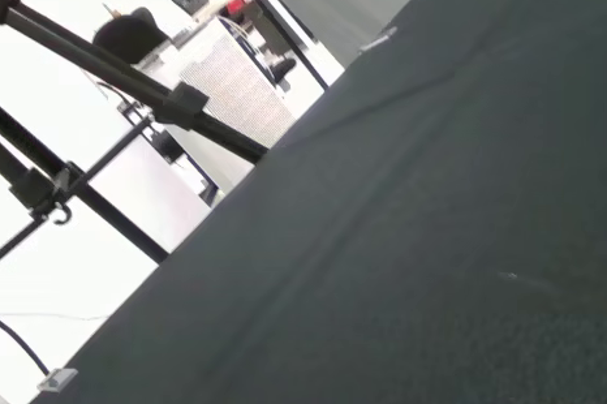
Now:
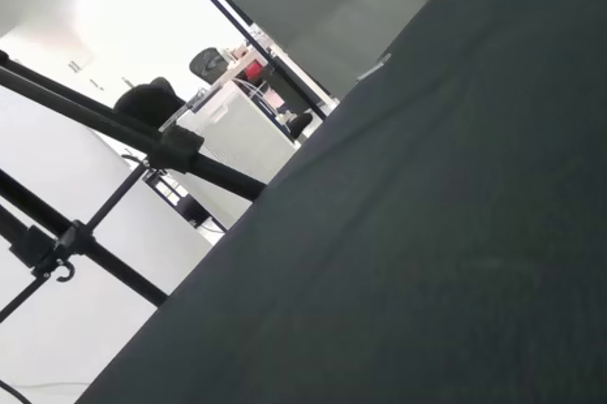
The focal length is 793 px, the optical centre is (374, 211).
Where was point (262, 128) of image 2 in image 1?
[246, 70]
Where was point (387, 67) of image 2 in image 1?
[393, 41]
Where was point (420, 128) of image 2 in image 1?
[432, 119]
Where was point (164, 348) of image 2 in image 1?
[173, 307]
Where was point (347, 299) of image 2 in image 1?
[365, 287]
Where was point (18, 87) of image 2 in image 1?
[28, 32]
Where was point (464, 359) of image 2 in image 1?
[485, 366]
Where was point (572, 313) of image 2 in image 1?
[587, 338]
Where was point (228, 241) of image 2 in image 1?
[231, 203]
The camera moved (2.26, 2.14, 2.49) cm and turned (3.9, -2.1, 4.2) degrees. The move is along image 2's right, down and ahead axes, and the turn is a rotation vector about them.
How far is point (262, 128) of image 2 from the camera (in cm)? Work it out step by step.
In image 1: (246, 70)
Lens distortion: small
Corrected for the turn = (246, 70) rotated by (-3.9, 2.1, -4.2) degrees = (269, 134)
Disparity in x = 269 − 262 = 7 px, too small to triangulate
Depth by eye ≈ 286.7 cm
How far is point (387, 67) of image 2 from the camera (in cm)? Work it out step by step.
In image 1: (393, 41)
Lens distortion: small
Corrected for the turn = (393, 41) rotated by (-3.9, 2.1, -4.2) degrees = (411, 95)
Disparity in y = 95 − 67 = 28 px
Pixels from centre = 95 − 211 = -116 px
Depth = (focal length × move down − pixels from centre × move ahead) / disparity = (793 × 2.14 − (-116) × 2.49) / 28 = (1697.02 − (-288.84)) / 28 = 1985.86 / 28 = 70.9 cm
